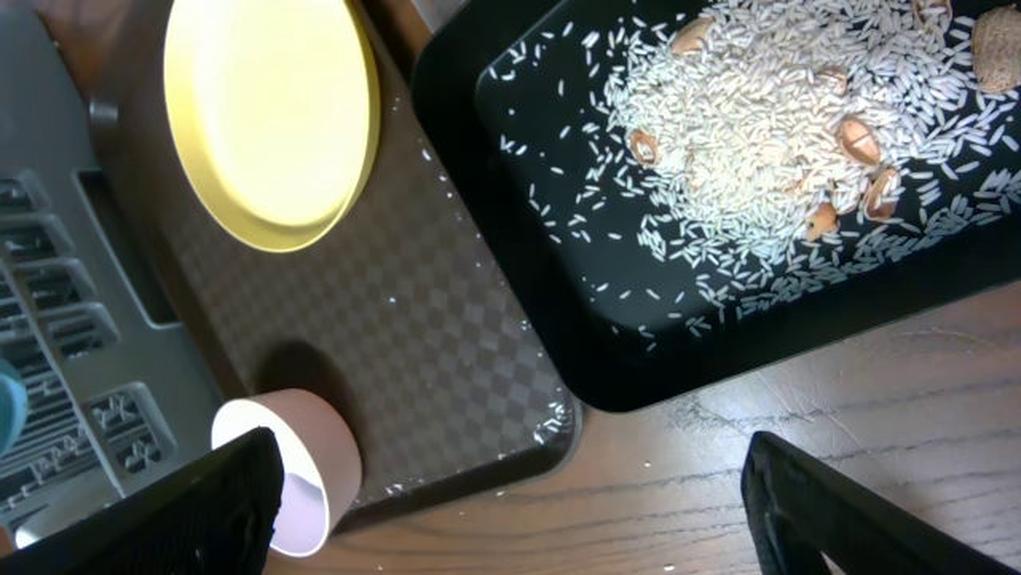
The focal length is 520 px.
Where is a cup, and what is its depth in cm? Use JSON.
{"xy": [316, 446], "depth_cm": 33.5}
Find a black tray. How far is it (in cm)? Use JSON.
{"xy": [622, 377], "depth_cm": 25.1}
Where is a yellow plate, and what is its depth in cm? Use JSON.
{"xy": [272, 82], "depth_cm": 32.5}
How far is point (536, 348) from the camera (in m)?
0.284
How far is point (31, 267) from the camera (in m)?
0.378
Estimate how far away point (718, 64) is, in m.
0.206
